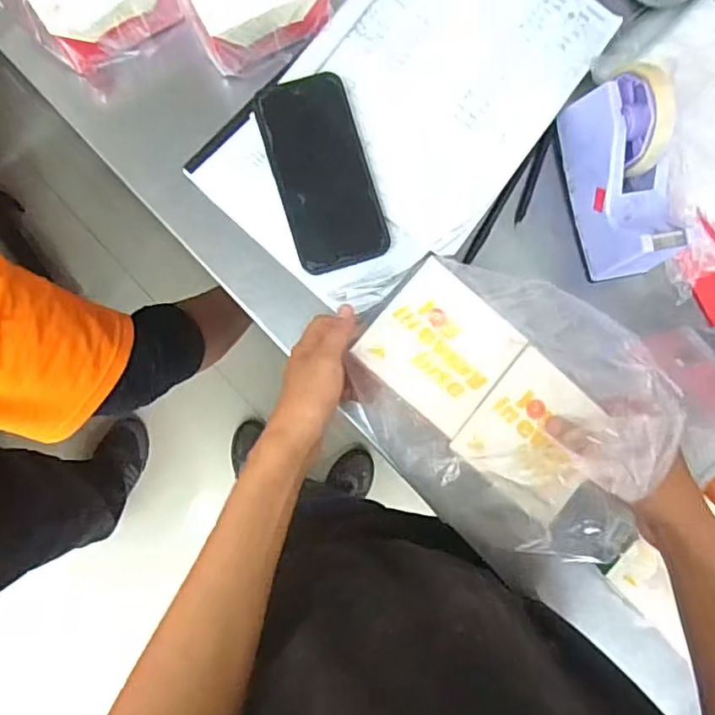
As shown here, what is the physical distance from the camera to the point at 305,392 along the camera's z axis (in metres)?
0.406

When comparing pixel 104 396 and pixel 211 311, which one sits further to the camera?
pixel 211 311

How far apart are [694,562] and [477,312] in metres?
0.229

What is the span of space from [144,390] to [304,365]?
0.315m

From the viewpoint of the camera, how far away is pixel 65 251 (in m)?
1.393

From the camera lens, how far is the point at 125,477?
4.033 feet

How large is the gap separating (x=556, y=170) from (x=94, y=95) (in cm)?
44.3

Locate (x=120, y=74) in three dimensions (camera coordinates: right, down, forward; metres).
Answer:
(-0.223, -0.266, 0.545)

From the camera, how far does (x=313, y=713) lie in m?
0.277

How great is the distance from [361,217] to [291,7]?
18.6 centimetres

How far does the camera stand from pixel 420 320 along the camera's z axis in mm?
471

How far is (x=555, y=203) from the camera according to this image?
1.807 ft

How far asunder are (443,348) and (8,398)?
1.322 feet

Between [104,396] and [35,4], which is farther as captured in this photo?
[104,396]

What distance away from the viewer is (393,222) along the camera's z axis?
0.513m

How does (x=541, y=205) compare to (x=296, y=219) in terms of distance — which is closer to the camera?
(x=296, y=219)

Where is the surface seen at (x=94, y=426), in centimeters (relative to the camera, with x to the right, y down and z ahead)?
(-55.3, 14.6, 121.8)

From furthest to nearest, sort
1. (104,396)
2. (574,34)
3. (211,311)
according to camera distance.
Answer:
(211,311)
(104,396)
(574,34)

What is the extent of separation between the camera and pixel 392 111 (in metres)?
0.522

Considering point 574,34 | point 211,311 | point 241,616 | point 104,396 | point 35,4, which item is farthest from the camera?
point 211,311

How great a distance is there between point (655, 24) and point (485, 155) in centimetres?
23.2

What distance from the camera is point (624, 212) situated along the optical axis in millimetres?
501

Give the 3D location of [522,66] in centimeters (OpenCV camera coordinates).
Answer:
(15.2, -26.9, 53.5)
